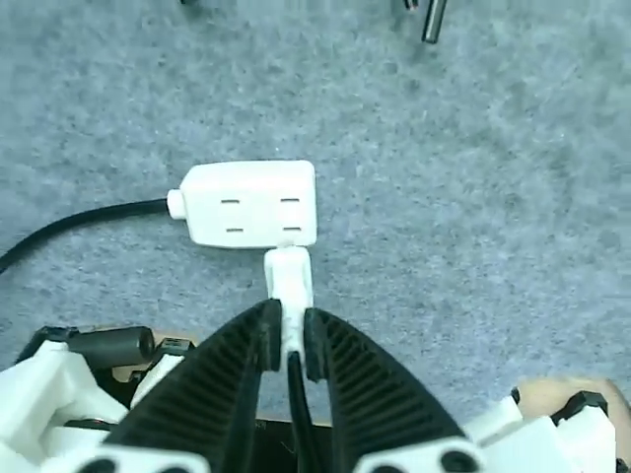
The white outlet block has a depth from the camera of 161 millimetres.
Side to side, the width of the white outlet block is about 32 millimetres.
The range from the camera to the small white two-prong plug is 142 millimetres.
